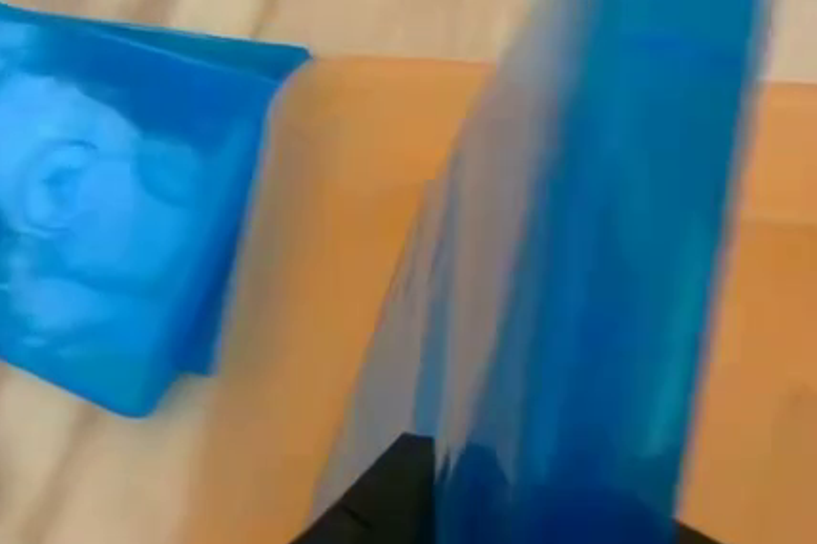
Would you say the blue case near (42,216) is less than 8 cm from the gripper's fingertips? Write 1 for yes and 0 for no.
0
